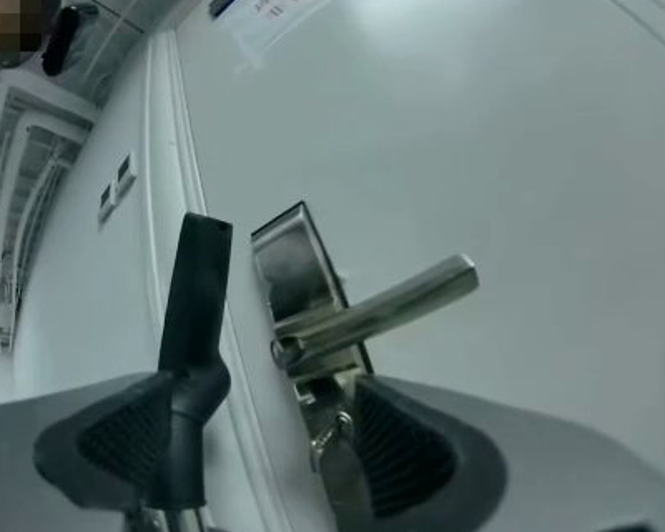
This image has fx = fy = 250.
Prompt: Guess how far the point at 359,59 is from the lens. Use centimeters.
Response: 23.4 centimetres

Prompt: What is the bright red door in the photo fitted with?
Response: The door isn't red; it's pale grey or white, and has a metal lever handle

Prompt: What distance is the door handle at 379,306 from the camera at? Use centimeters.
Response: 13.9 centimetres

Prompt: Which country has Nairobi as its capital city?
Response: Kenya

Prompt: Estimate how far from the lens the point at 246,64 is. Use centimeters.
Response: 30.8 centimetres

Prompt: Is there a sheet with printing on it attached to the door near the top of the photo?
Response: Yes, there is

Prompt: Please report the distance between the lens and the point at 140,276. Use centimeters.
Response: 33.1 centimetres

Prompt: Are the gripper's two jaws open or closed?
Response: Open

